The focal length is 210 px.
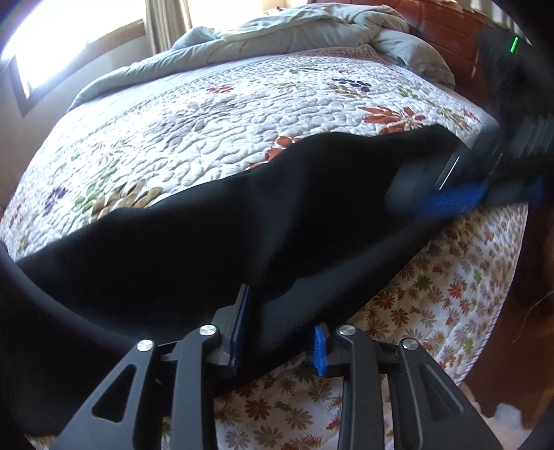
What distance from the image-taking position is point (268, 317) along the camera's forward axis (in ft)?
0.338

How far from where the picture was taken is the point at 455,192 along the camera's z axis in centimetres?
10.8

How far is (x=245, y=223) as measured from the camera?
0.132m

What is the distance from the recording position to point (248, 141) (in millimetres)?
211

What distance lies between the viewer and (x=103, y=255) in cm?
10.9

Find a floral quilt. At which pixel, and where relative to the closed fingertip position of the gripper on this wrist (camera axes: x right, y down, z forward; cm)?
[207, 114], offset (-10.0, -21.1, 13.2)

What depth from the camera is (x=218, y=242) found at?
126mm

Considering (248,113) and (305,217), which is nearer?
(305,217)

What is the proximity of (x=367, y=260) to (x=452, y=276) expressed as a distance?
86 mm

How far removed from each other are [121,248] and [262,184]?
0.106 m

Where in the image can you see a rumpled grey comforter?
(294, 31)

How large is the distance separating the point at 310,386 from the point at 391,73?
2.495 feet

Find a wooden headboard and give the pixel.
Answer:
[446, 31]

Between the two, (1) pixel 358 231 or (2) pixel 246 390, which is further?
(1) pixel 358 231

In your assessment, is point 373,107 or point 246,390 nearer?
point 246,390

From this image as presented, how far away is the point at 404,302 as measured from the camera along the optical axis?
0.381ft

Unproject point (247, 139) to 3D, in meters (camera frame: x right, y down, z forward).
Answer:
(-0.032, -0.105, 0.214)

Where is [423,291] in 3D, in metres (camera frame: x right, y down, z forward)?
(0.102, 0.039, 0.118)

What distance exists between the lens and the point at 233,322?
84 mm

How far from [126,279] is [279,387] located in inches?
4.51
